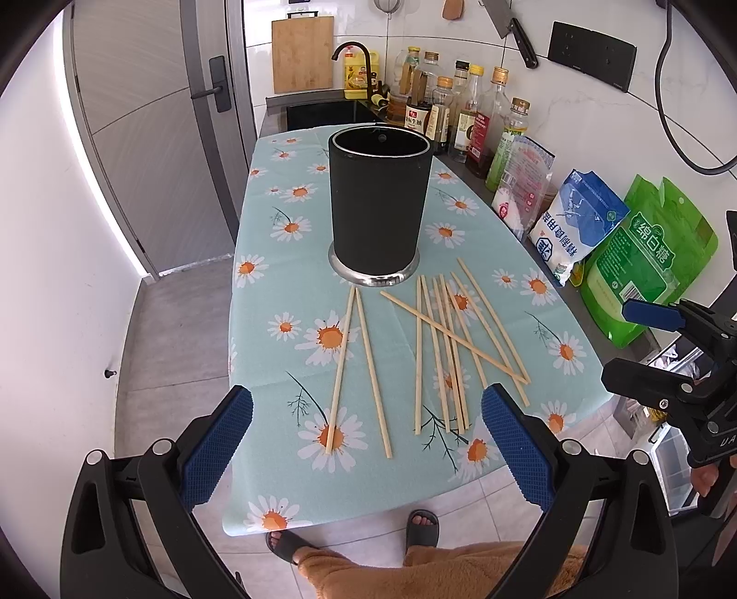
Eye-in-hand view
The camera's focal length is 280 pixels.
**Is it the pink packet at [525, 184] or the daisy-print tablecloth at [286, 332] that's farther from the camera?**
It's the pink packet.

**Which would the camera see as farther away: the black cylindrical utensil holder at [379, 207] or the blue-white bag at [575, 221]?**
The blue-white bag is deeper.

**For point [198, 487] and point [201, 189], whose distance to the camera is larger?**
Farther: point [201, 189]

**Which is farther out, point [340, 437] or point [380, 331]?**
Point [380, 331], by depth.

